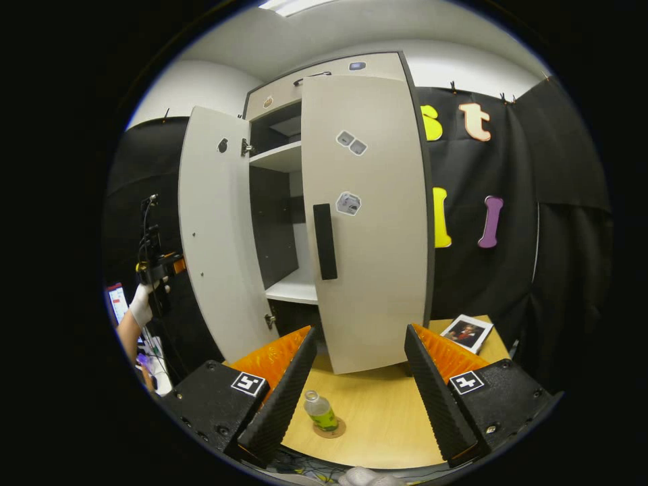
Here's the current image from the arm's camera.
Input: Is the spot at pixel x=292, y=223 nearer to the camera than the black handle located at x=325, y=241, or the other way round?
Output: The black handle located at x=325, y=241
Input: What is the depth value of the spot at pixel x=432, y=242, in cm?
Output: 39.2cm
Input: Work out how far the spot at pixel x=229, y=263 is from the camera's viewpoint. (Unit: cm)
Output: 52.3cm
